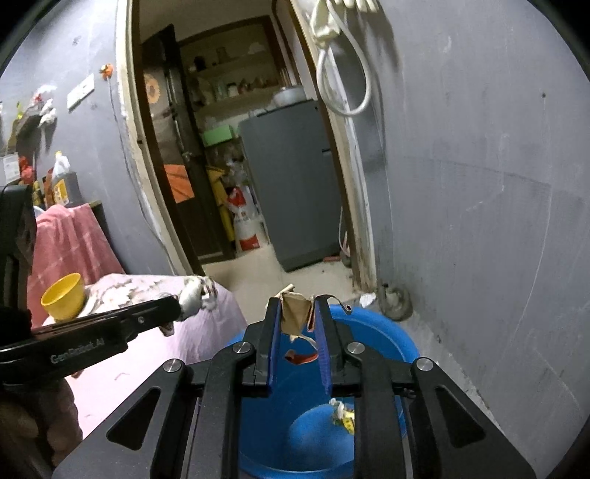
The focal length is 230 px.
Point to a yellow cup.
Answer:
[65, 297]

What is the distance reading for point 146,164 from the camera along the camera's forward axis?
0.636 meters

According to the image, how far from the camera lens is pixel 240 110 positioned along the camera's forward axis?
1689 millimetres

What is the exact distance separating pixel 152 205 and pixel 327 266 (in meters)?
0.902

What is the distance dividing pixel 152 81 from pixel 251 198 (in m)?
1.219

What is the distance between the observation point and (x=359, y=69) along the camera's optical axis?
1.841ft

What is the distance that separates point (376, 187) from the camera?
738mm

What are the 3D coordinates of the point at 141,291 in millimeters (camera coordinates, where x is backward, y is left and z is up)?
(-333, 268, -82)

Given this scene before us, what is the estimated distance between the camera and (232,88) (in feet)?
5.119

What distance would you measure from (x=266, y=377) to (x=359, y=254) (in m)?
0.866

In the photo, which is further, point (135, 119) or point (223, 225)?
point (223, 225)

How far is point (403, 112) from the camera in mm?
484

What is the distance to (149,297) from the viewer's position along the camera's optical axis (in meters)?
0.317

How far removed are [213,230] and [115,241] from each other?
87.0cm

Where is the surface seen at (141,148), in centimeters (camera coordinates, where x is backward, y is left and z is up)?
(-60.5, 52.5, 33.8)

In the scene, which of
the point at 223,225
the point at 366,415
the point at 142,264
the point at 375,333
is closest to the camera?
the point at 366,415

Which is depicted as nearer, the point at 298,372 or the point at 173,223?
the point at 298,372

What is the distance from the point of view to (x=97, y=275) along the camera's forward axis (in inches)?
20.90
